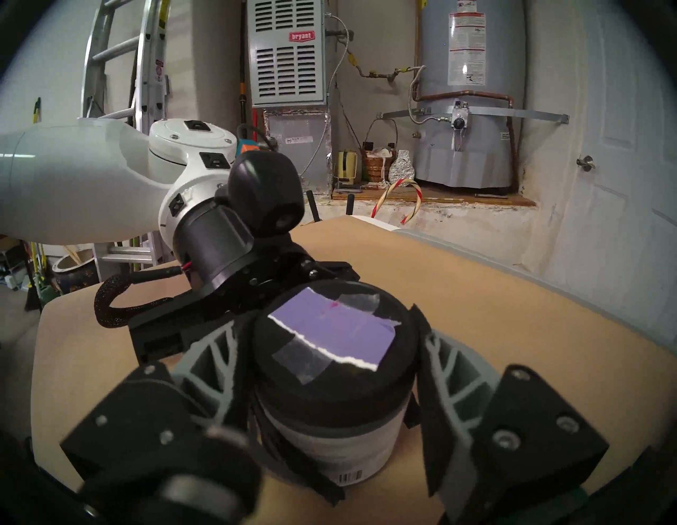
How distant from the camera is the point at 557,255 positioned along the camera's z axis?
1.162 meters

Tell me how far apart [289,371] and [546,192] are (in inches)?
64.66

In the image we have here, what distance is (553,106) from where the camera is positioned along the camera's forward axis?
1064 mm

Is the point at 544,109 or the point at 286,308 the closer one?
the point at 286,308

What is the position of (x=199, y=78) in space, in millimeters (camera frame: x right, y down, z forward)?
(-667, -877, 1126)

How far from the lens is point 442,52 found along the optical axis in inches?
46.27

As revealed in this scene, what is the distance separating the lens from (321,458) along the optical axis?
0.092m

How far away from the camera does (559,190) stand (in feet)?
3.646

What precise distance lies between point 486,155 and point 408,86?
814mm

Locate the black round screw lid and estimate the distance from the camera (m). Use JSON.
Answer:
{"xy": [352, 395], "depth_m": 0.074}

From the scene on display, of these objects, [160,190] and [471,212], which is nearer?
[160,190]

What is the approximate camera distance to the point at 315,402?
7.4 cm

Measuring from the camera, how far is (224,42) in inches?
49.73

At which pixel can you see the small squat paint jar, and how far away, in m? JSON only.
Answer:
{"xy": [335, 432], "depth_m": 0.079}

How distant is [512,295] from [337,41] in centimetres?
150.6

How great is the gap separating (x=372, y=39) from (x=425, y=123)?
2.508ft

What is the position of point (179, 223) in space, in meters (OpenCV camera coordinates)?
(-0.098, -0.021, 0.154)

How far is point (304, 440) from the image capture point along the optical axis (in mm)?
85

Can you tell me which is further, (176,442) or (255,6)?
(255,6)
